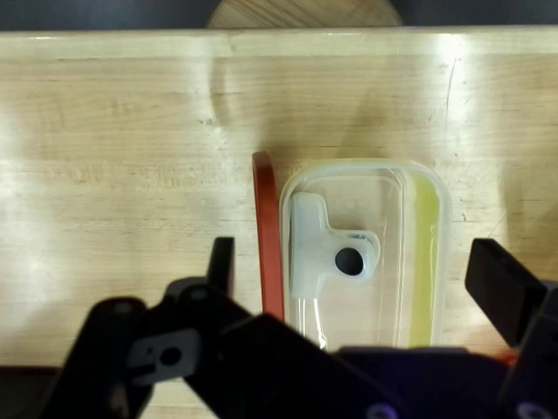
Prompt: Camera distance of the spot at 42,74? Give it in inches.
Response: 13.0 in

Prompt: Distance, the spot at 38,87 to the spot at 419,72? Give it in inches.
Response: 11.6 in

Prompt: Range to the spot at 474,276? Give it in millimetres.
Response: 159 mm

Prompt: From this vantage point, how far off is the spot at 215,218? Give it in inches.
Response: 14.0 in

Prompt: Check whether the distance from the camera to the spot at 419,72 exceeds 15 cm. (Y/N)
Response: Y

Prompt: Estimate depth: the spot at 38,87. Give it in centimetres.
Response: 33.3 cm

